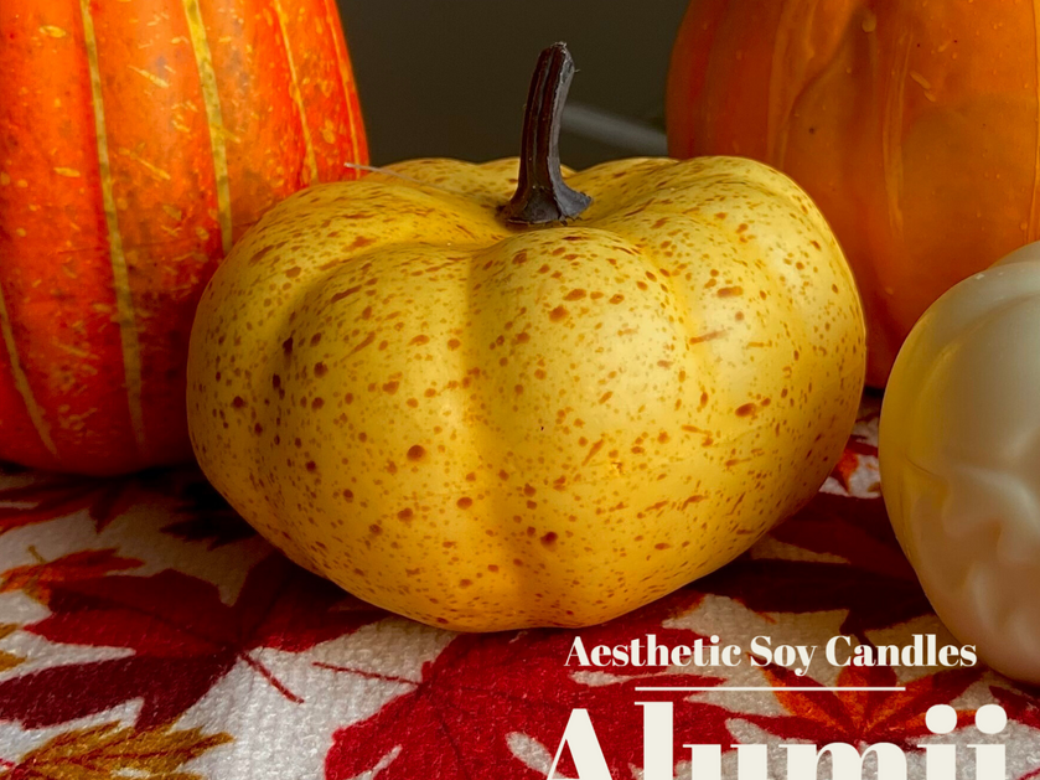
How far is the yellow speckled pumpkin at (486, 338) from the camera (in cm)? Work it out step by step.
Opposite edges: (243, 517), (809, 193)
True size: about 8.0 cm
Size in pixels = sqrt((809 - 243)^2 + (517 - 193)^2) = 652 px
Focal length: about 1950 px
Depth = focal length * true size / size in pixels = 1950 * 8.0 / 652 = 23.9 cm
